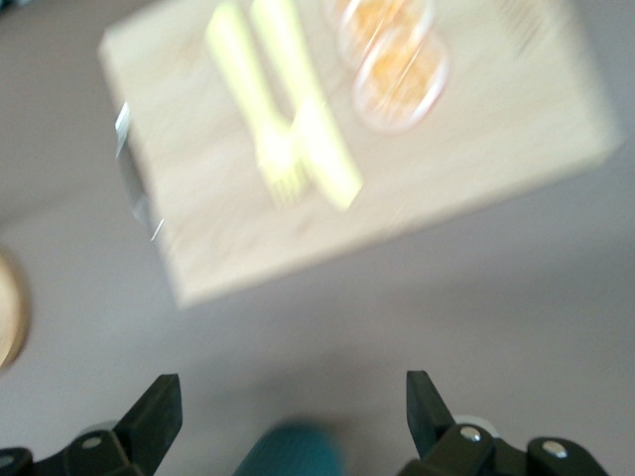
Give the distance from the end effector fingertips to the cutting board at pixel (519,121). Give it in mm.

217

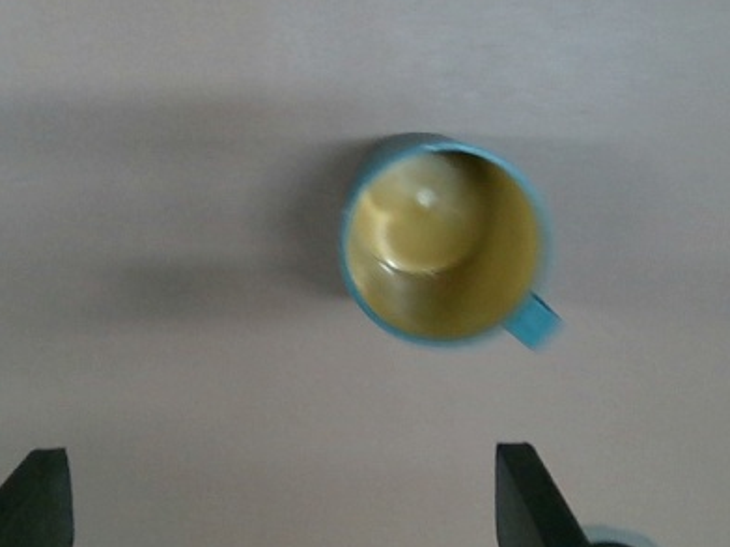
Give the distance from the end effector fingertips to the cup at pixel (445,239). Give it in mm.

233

